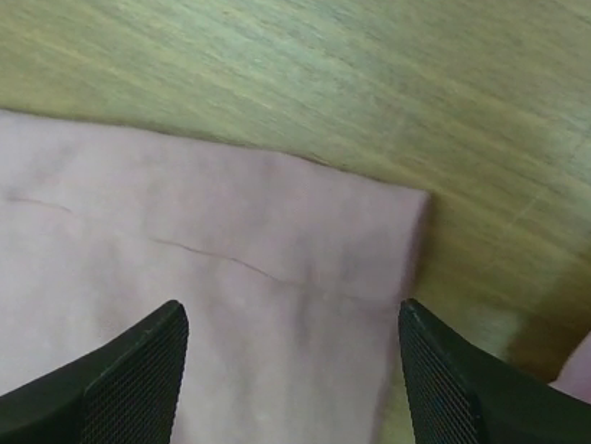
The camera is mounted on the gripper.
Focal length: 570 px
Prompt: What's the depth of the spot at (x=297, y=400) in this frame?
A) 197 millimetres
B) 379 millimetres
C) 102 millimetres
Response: A

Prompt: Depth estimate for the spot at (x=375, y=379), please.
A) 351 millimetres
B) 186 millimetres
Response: B

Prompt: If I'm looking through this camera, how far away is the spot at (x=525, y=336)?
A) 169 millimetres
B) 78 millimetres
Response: A

